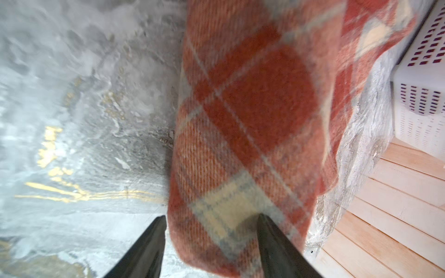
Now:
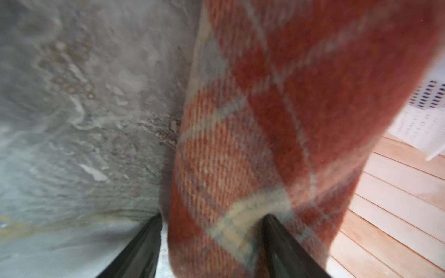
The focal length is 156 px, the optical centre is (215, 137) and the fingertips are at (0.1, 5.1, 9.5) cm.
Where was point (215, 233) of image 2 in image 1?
[195, 210]
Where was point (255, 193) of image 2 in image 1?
[225, 182]
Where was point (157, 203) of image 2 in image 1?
[161, 189]
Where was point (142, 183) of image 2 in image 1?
[151, 173]
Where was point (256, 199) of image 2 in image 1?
[229, 188]
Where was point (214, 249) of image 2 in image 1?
[194, 222]
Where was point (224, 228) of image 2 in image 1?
[203, 210]
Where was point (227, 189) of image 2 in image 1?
[199, 174]
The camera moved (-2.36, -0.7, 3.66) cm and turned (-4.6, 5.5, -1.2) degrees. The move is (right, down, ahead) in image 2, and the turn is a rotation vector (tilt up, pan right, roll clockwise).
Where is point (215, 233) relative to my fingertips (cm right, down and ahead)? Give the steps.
In image 1: (195, 210)
Lens distortion: small
Corrected for the turn = (195, 210) rotated by (4.6, -5.5, 1.2) degrees = (179, 196)
Disparity in y = 196 − 233 = -37 px
Pixels from centre = 196 − 137 = 59 px
Depth = (focal length × move down − pixels from centre × move ahead) ÷ disparity = (156 × (-0.7) − 59 × 3.66) ÷ (-37) = (-109.2 − 215.94) ÷ (-37) = -325.14 ÷ (-37) = 8.8 cm
Right of the camera ≈ 0.0 cm
Down from the camera ≈ 5.0 cm
Offset = (right, down, depth) − fingertips = (0.0, 5.0, 8.8) − (0.1, 5.1, 9.5) = (-0.1, -0.1, -0.7) cm
Is that point where the fingertips would close? yes
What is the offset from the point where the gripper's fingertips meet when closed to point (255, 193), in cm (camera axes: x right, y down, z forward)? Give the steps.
In image 1: (225, 182)
Lens distortion: small
Corrected for the turn = (225, 182) rotated by (4.6, -5.5, 1.2) degrees = (209, 169)
Disparity in x = 209 − 255 = -46 px
Pixels from centre = 209 − 215 = -6 px
Depth = (focal length × move right − pixels from centre × move ahead) ÷ disparity = (156 × (-2.36) − (-6) × 3.66) ÷ (-46) = (-368.16 − (-21.96)) ÷ (-46) = -346.2 ÷ (-46) = 7.5 cm
Right of the camera ≈ 1.9 cm
Down from the camera ≈ 2.5 cm
Offset = (right, down, depth) − fingertips = (1.9, 2.5, 7.5) − (0.1, 5.1, 9.5) = (1.8, -2.6, -2.0) cm
Is that point where the fingertips would close? no
